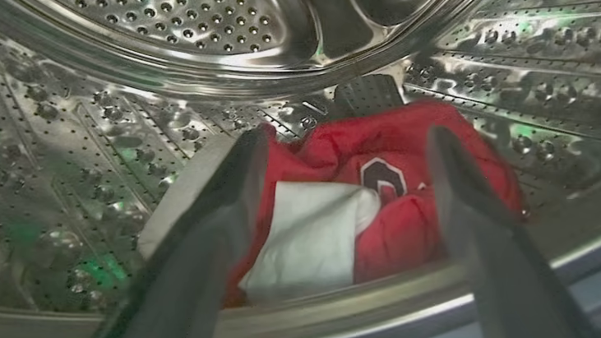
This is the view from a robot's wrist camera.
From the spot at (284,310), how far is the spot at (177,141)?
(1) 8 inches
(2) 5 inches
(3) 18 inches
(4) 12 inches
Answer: (1) 8 inches
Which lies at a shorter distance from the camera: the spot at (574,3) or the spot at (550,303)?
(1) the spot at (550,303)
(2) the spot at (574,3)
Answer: (1) the spot at (550,303)
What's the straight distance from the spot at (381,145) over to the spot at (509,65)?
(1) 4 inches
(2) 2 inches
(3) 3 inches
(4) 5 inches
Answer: (4) 5 inches
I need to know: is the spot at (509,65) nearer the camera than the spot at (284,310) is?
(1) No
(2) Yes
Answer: (1) No
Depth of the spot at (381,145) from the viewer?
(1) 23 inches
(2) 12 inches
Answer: (2) 12 inches
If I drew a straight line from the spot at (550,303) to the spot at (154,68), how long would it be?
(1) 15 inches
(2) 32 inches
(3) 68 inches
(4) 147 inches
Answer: (1) 15 inches
